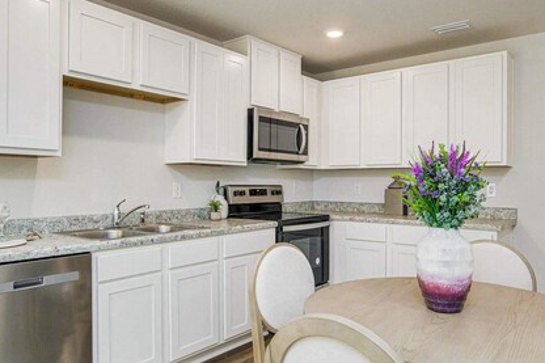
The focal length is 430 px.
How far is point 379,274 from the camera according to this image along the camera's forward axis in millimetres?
3590

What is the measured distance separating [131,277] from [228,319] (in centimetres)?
87

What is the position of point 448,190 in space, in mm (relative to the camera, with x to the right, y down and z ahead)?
(595, 31, 1429)

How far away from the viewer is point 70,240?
225 centimetres

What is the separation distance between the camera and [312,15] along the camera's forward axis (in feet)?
10.1

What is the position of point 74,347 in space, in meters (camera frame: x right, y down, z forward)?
(-0.98, 0.82, 2.10)

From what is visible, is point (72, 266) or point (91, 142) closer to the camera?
point (72, 266)

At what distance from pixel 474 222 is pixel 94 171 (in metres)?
2.74

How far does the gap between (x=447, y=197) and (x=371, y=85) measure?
2.73 m

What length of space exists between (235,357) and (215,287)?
1.77ft

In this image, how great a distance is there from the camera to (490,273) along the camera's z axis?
212 cm

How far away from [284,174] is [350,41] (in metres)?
1.47

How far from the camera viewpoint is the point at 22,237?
2315mm

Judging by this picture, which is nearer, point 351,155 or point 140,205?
point 140,205

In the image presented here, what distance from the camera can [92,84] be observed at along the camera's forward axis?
8.62 feet

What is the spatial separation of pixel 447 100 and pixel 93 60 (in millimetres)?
2718

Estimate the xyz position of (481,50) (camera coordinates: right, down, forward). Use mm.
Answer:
(1821, -1140, 3688)

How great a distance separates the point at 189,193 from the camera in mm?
3415

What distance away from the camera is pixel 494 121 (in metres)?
3.32

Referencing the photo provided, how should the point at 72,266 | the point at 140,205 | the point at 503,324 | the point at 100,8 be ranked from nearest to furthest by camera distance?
the point at 503,324 < the point at 72,266 < the point at 100,8 < the point at 140,205

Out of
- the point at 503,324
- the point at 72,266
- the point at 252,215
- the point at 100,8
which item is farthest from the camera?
the point at 252,215

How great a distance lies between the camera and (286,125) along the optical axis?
378cm

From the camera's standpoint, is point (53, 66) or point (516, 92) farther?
point (516, 92)
